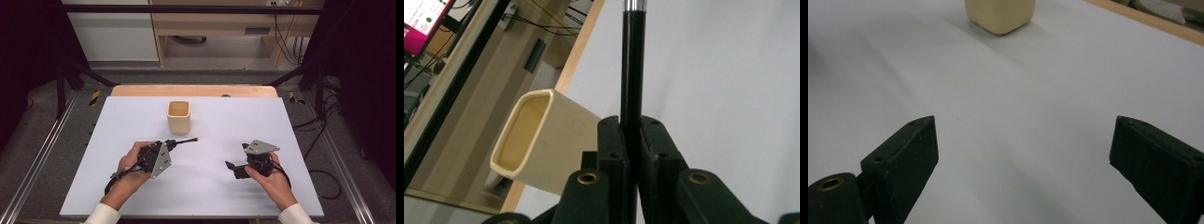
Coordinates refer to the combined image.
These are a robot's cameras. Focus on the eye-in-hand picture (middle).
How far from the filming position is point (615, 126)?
0.103 meters

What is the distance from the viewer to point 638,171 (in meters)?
0.096

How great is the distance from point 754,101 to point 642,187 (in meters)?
0.161

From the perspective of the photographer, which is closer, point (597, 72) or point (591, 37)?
point (597, 72)

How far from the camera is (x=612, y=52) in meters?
0.402

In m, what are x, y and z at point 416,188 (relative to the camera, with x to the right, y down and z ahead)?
(-0.856, 0.356, 1.159)

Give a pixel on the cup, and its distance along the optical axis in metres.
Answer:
(545, 141), 0.201 metres

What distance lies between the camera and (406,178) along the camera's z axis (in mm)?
876

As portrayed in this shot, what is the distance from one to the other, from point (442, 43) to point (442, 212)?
1.065m

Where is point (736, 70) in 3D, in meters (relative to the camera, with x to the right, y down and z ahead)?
(0.119, -0.036, 0.228)

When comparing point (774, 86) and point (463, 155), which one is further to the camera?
point (463, 155)

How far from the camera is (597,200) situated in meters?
0.062

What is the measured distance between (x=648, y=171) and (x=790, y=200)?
0.431 ft

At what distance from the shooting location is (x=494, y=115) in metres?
1.399

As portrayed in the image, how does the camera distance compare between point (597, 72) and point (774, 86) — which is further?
point (597, 72)

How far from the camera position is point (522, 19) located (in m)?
1.473

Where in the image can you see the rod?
(632,70)

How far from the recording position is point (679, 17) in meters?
0.321

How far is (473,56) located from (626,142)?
1.092 metres
